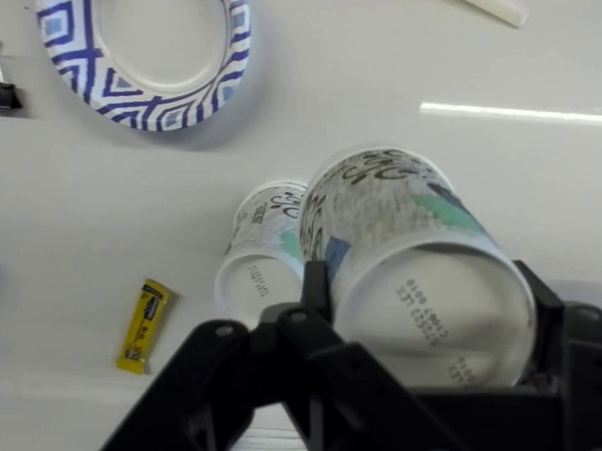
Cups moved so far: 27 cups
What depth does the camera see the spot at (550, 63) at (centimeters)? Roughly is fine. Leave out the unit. 34
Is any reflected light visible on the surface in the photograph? Yes, a bright streak of reflected light is visible towards the upper right.
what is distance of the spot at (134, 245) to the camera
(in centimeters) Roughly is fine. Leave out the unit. 44
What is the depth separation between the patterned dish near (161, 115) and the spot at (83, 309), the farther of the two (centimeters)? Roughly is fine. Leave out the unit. 11
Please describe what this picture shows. A black gripper holds a patterned paper cup above a pale surface, on which another similar cup, a plate with a blue and white rim, and a small packet can be seen.
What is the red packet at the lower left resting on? The packet is yellow, and it rests on a pale surface.
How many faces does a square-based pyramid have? Five faces
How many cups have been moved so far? So far, 27 cups have been moved.
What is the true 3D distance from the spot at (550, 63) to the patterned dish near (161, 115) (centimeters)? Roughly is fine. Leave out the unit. 30
